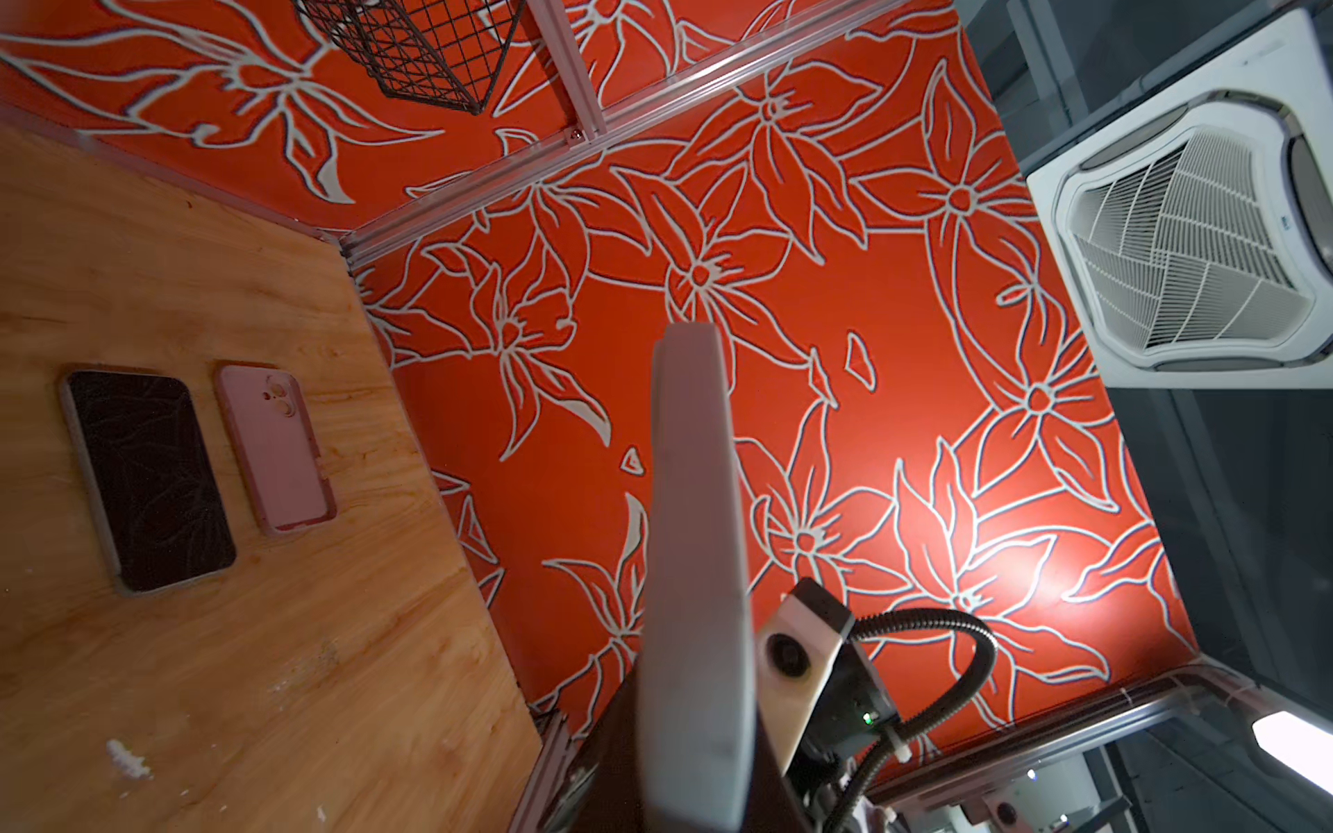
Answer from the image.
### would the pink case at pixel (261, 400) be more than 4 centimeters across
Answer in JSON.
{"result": true}

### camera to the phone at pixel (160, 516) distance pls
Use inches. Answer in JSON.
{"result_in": 12.8}

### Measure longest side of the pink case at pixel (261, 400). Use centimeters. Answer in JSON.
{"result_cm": 14.9}

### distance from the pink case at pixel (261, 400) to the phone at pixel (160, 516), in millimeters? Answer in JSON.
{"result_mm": 136}

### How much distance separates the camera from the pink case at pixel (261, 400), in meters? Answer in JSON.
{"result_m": 0.435}

